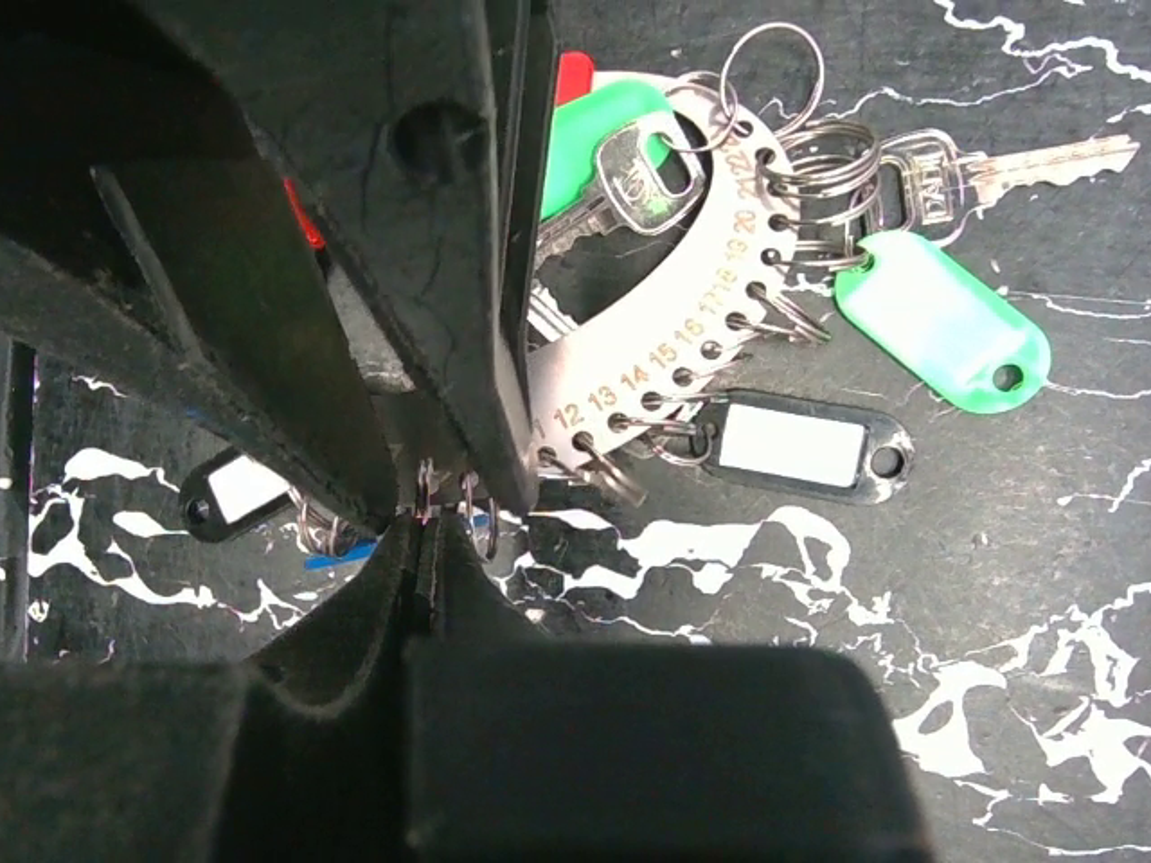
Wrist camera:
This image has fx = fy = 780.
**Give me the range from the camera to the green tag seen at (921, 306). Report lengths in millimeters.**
Depth: 167mm.

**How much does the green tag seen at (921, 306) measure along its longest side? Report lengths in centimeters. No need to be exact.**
I'd guess 4cm.

